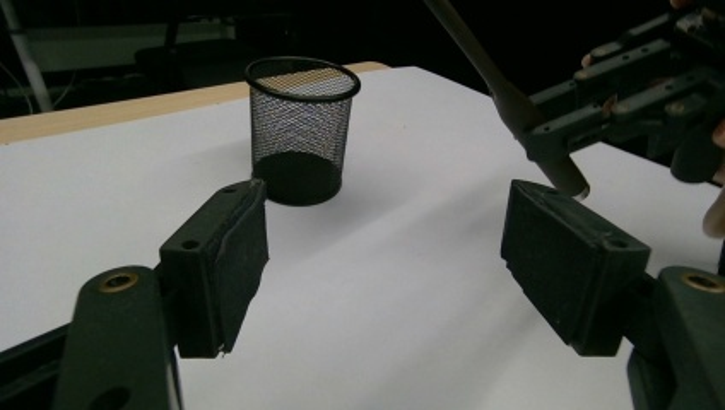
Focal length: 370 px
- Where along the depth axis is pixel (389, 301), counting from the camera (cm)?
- 25.3 cm
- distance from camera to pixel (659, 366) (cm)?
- 6.5 cm
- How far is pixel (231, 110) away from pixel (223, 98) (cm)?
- 8.2 cm
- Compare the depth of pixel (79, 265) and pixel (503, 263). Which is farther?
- pixel (503, 263)
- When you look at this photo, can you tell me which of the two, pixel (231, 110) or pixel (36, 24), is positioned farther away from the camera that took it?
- pixel (36, 24)
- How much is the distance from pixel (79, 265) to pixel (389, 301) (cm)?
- 20.3 cm
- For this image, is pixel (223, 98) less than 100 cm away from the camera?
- yes
